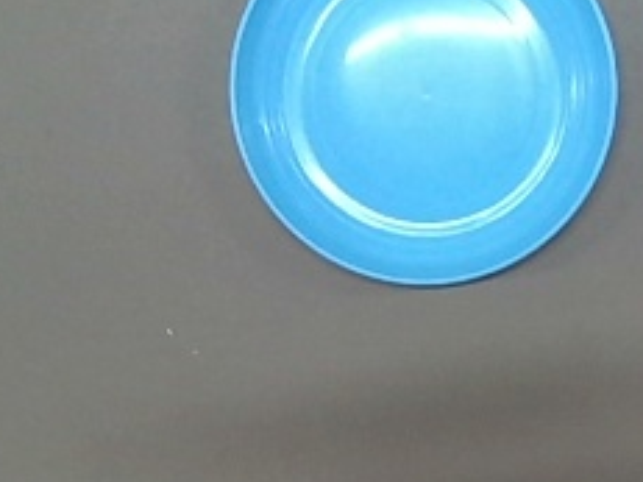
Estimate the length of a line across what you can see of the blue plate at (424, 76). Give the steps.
Actual size ≈ 19.6 cm
Edges: (232, 89), (616, 89)
Size in the image = 616 - 232 = 384 px
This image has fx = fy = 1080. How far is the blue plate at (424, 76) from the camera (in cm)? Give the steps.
Depth = focal length · actual size / size in the image = 1080 · 19.6 / 384 = 55.1 cm
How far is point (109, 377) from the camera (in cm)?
59.1
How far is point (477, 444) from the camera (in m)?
0.593
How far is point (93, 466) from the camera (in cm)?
59.7
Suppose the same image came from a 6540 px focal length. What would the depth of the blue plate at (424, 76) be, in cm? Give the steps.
Depth = focal length · actual size / size in the image = 6540 · 19.6 / 384 = 333.8 cm
